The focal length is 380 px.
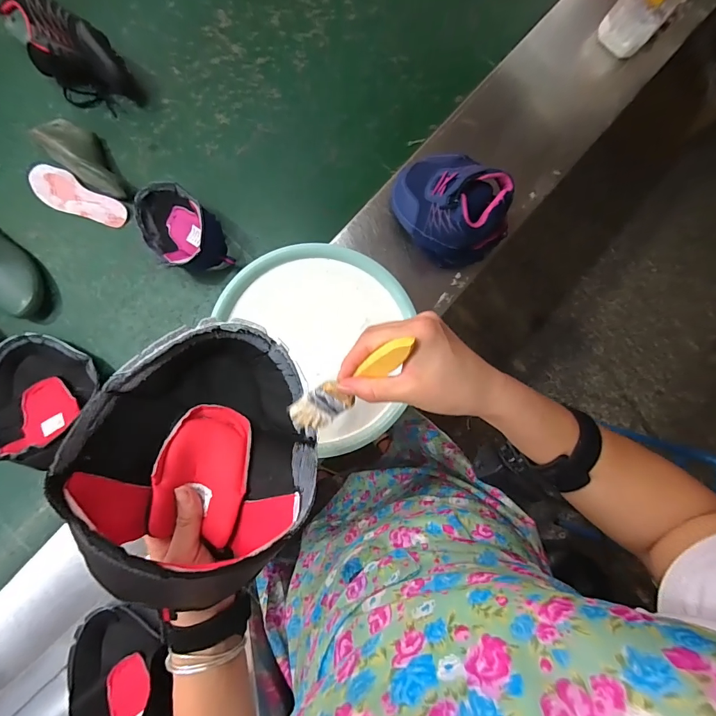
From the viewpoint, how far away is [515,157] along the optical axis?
700 millimetres

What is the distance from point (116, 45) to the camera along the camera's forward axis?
2.248ft

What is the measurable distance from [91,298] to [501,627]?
752mm

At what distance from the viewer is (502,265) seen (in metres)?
1.279

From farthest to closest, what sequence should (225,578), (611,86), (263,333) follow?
(611,86) > (263,333) > (225,578)

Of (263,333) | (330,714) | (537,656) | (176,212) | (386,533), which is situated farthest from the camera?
(176,212)

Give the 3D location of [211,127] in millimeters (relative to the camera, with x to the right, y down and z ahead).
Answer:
(-268, -421, 693)

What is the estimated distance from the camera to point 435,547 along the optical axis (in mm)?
372

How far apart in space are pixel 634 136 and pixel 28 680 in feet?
7.333

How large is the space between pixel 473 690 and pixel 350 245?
2.048ft

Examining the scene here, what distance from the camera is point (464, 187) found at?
59.1cm

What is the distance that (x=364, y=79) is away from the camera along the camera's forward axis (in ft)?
2.360

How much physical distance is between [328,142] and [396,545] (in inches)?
26.55

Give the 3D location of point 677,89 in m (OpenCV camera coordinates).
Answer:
(1.078, -0.907, 1.283)

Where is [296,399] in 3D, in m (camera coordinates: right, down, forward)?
(-0.060, 0.041, 0.368)

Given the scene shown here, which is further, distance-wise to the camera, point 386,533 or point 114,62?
point 114,62

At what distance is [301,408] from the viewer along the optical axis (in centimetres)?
36.1

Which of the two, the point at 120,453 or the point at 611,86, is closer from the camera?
the point at 120,453

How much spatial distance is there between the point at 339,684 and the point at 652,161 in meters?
1.838

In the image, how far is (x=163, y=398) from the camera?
0.335 meters

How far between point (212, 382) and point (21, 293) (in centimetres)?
51.1

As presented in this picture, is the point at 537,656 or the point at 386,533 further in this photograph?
the point at 386,533

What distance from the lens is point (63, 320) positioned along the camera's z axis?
25.92 inches
